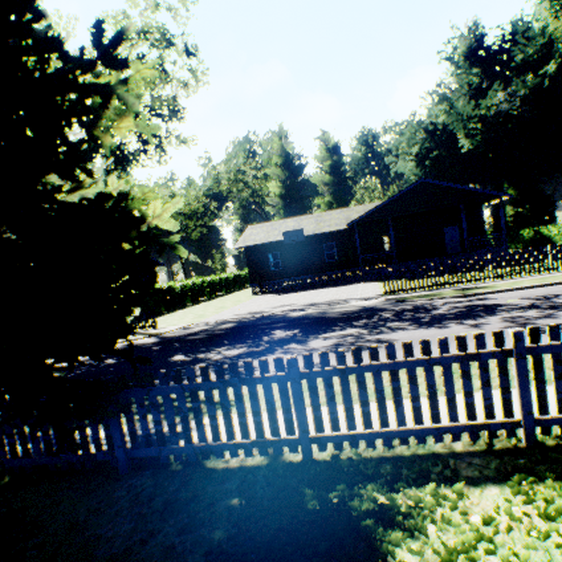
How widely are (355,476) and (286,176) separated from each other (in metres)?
67.1

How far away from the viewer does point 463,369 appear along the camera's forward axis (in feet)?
15.5

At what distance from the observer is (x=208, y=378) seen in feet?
17.5

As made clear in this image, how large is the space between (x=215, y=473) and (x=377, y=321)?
982cm

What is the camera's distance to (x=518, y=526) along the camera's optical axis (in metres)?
3.29

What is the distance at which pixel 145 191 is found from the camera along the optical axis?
19.4ft

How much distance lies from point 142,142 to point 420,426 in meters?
24.9

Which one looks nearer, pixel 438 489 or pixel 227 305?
pixel 438 489

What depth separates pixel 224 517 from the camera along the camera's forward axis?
4.17 m

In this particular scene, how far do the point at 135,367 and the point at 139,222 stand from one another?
7.32ft

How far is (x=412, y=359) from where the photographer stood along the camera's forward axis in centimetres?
479

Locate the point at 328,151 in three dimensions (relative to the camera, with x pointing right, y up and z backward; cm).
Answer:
(801, 2190, -7315)

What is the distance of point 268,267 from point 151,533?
34119mm

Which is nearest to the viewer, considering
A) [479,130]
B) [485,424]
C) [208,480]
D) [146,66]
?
[485,424]

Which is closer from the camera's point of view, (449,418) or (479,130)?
(449,418)

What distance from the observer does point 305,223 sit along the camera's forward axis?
39.4 metres

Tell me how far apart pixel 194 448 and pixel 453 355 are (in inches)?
134

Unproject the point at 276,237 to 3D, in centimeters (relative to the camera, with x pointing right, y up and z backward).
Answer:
(-41, 369, -3708)

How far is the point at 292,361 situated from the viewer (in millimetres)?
5012

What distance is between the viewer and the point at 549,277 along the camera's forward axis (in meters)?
17.2

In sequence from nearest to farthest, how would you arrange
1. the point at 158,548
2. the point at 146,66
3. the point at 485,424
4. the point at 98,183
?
the point at 158,548, the point at 485,424, the point at 146,66, the point at 98,183

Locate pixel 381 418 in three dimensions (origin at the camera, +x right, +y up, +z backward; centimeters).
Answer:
(118, -163, -495)

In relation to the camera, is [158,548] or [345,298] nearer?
[158,548]
